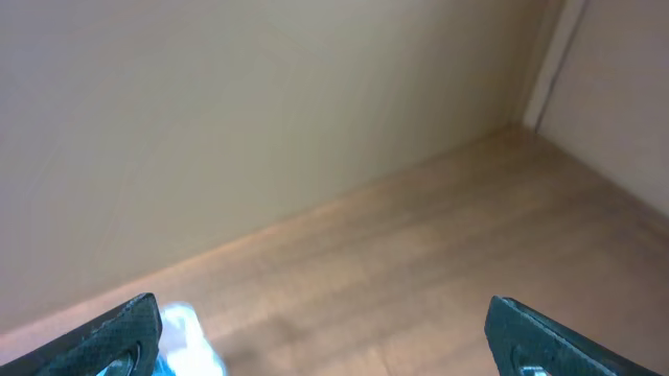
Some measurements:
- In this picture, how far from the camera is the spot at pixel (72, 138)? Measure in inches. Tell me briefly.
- The depth of the spot at pixel (72, 138) is 16.4 inches.
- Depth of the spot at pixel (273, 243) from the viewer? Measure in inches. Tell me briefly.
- The depth of the spot at pixel (273, 243) is 24.2 inches.
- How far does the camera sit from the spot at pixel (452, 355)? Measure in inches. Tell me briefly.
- Measured from the camera, the spot at pixel (452, 355) is 17.1 inches away.
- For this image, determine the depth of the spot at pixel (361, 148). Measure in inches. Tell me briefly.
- The depth of the spot at pixel (361, 148) is 24.2 inches.
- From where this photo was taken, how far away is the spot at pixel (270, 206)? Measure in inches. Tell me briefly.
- The camera sees the spot at pixel (270, 206) at a depth of 24.7 inches.
